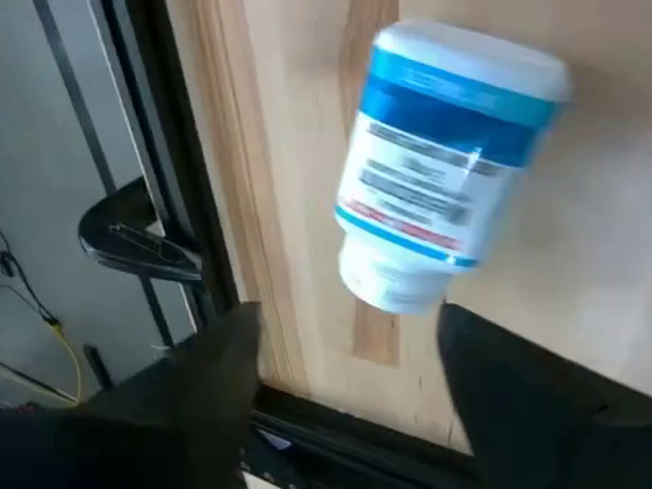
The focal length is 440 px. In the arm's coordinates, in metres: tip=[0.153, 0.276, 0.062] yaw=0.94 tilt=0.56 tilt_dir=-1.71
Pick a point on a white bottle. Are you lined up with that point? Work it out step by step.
White bottle: pixel (465, 95)
Going straight down, the gripper lands at: (405, 254)
Offset right in the picture ~ 0.007 m
Offset up in the picture ~ 0.048 m
Picture right, in the arm's axes = (cos(yaw), sin(yaw)) = (cos(0.94), sin(0.94)) = (0.590, 0.808)
Picture up, in the arm's axes = (-sin(yaw), cos(yaw)) = (-0.808, 0.590)
Move = offset right * picture right + offset up * picture up = 0.007 * (0.590, 0.808) + 0.048 * (-0.808, 0.590) = (-0.035, 0.034) m
Target = tip + move = (0.153, 0.276) + (-0.035, 0.034) = (0.118, 0.310) m
Distance to move = sqrt((-0.035)**2 + 0.034**2) = 0.049 m
Lined up (within 0.02 m)? 0.049 >= 0.02, so no
